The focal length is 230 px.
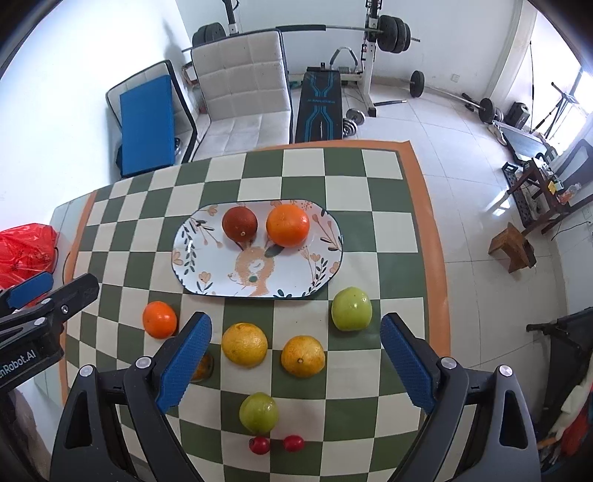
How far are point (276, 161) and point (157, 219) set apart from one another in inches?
10.54

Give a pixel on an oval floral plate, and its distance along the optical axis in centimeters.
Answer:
[208,267], 35.0 centimeters

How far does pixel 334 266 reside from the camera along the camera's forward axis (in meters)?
0.317

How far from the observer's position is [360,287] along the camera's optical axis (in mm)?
328

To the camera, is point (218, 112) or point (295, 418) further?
point (218, 112)

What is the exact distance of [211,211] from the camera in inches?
14.60

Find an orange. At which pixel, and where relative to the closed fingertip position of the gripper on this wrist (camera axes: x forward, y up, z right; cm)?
(288, 225), offset (18.3, 7.2, -0.9)

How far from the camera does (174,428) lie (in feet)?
0.863

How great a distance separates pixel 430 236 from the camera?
1.128ft

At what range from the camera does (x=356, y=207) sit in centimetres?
37.5

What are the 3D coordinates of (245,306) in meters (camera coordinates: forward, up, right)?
(0.333, -0.081, -0.074)

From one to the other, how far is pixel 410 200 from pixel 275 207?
24.1cm

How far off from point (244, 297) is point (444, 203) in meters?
1.339

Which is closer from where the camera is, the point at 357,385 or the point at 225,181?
the point at 357,385

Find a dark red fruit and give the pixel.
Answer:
(240, 223)

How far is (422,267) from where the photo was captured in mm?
329

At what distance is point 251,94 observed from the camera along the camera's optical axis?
32.39 inches

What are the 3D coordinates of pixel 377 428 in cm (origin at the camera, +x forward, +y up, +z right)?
(25.0, -26.4, 12.4)

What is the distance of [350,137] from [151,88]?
1193 mm
